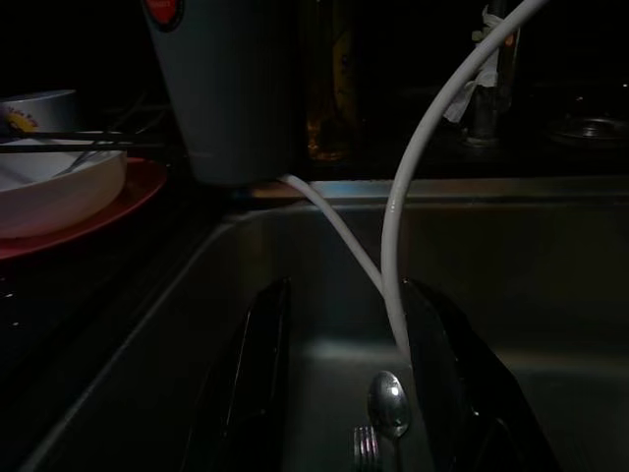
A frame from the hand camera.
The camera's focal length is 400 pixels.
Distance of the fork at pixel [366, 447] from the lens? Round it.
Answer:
38 cm
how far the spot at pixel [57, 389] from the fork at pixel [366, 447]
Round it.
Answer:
28 cm
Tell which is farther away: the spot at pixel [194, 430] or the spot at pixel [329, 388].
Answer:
The spot at pixel [329, 388]
